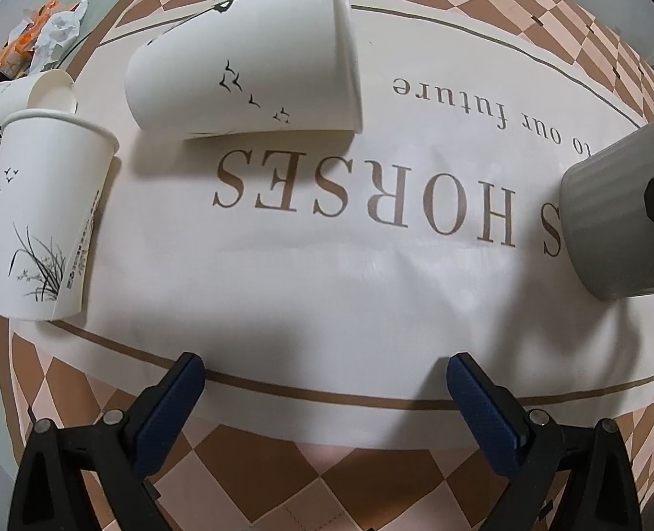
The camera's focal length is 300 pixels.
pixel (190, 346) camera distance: 12.1 cm
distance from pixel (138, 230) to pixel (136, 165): 4.0 cm
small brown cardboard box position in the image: Small brown cardboard box not found
